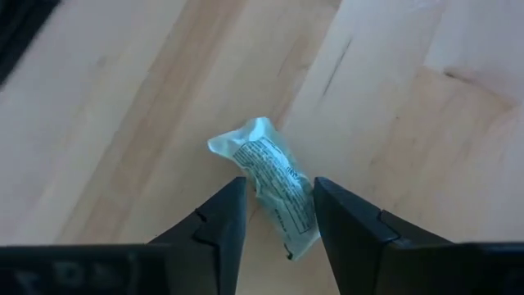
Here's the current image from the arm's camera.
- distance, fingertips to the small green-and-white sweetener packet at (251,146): 2.4 cm.
